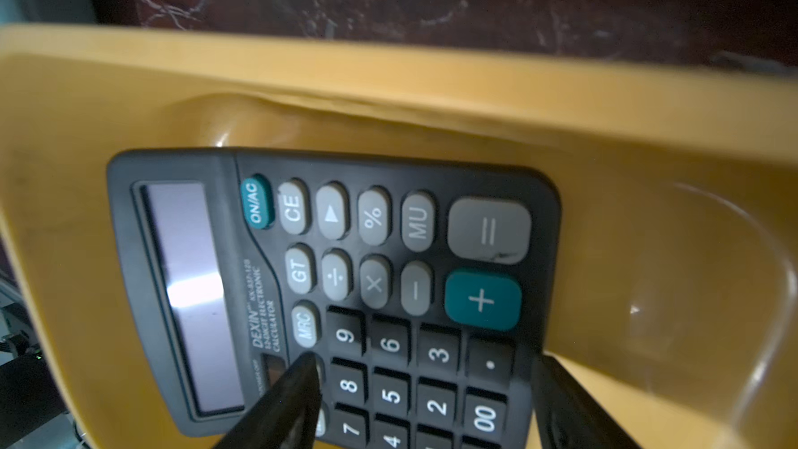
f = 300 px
Vertical end effector aim correction toward the black calculator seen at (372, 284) (wrist cam): up
left or right from the gripper to the black calculator: left
depth of the black calculator: 9.8 centimetres
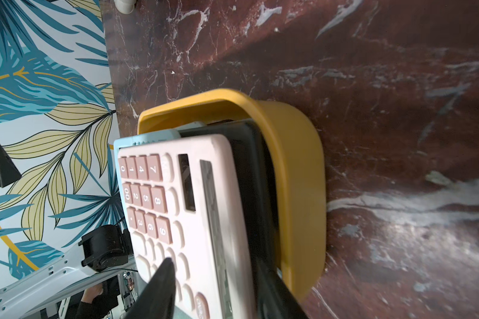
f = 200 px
Vertical end effector aim correction toward the shallow yellow-orange plastic tray seen at (298, 163) (wrist cam): up
left or right from the gripper to the shallow yellow-orange plastic tray seen at (298, 163): right
depth of the shallow yellow-orange plastic tray seen at (298, 163): 10.7 centimetres
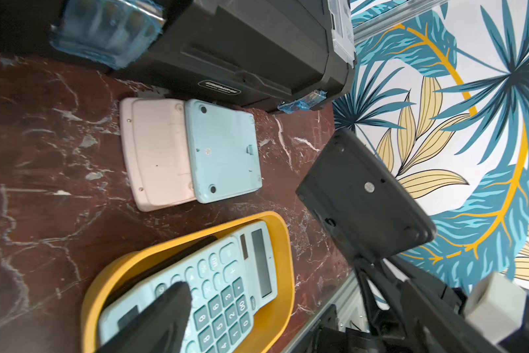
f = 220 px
left or right from the gripper to the black calculator seen at (363, 199): right
depth of the black calculator seen at (363, 199): 20.9 centimetres
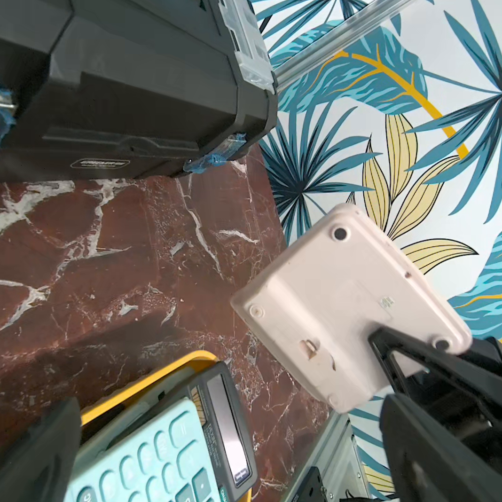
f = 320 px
left or right from the gripper to the pale pink calculator: right
depth of the pale pink calculator: 21.9 centimetres
